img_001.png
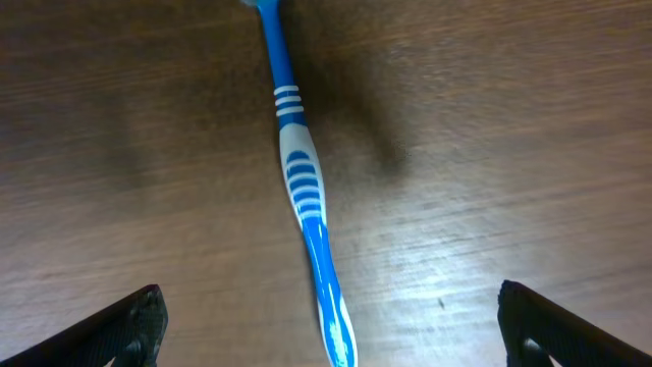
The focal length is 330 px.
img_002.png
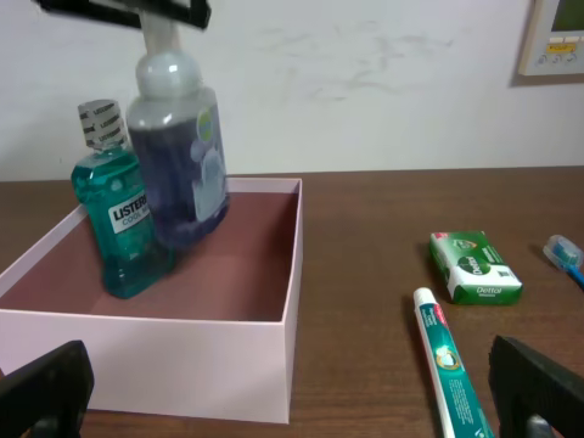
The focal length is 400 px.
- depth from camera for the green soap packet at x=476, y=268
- Estimated at 35.9 centimetres.
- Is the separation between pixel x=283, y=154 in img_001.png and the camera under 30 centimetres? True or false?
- true
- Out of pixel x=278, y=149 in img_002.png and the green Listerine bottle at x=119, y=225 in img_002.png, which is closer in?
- That would be the green Listerine bottle at x=119, y=225 in img_002.png.
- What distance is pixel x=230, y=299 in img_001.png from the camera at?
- The depth is 14.0 centimetres.
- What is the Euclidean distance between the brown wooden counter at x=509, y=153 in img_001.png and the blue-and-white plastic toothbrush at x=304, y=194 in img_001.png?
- Around 8.3 centimetres, point to point.
